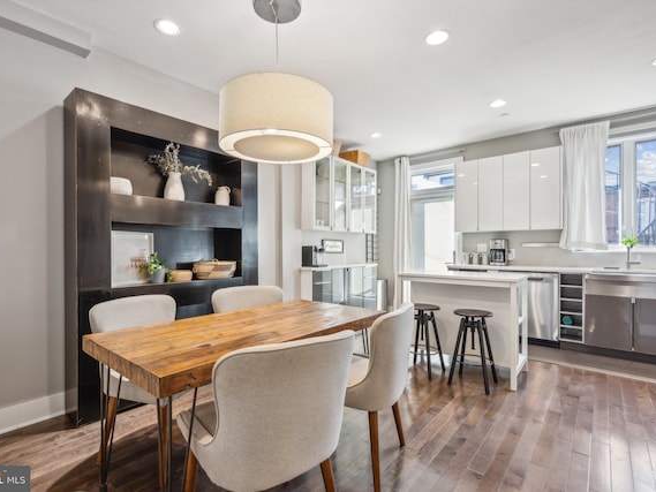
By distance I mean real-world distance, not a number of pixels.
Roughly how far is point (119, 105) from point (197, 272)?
143 centimetres

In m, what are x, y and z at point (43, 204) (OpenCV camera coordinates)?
(-1.94, -0.28, 2.28)

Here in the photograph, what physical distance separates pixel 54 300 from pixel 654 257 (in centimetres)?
561

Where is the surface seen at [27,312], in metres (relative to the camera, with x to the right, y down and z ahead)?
(-1.99, 0.44, 2.21)

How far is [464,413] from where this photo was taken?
7.90 feet

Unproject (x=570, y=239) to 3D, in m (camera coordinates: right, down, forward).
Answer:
(2.82, -0.08, 4.08)

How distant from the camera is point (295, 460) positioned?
3.62 feet

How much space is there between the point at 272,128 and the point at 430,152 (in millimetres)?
4427

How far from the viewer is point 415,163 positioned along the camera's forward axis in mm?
5626

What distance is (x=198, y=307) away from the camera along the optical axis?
10.2 feet

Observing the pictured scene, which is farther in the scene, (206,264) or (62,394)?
(206,264)

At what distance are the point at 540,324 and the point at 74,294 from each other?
4470 millimetres

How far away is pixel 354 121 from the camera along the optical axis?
408cm

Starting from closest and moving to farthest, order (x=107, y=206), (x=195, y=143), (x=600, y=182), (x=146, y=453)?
1. (x=146, y=453)
2. (x=107, y=206)
3. (x=195, y=143)
4. (x=600, y=182)

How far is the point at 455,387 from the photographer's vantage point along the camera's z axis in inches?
111

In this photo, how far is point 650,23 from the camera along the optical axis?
2.35 metres

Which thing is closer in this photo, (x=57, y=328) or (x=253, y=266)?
(x=57, y=328)

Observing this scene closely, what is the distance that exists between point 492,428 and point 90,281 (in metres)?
2.79

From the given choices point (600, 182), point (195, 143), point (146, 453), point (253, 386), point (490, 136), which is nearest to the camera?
point (253, 386)

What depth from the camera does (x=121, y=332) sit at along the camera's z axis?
1611mm

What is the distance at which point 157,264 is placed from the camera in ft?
9.03

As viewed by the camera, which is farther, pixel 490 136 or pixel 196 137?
pixel 490 136

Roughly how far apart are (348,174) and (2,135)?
3633 mm
